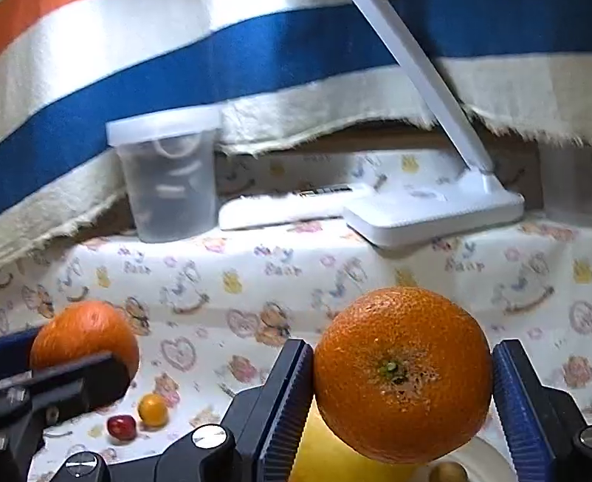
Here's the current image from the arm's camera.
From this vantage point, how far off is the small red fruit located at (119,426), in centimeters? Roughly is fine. 34cm
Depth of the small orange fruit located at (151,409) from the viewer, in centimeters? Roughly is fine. 35cm
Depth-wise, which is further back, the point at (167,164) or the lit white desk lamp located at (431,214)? the point at (167,164)
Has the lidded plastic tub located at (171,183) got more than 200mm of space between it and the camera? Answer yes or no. yes
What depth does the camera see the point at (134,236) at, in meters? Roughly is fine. 0.42m
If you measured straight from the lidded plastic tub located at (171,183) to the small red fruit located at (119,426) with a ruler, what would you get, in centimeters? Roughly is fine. 20cm
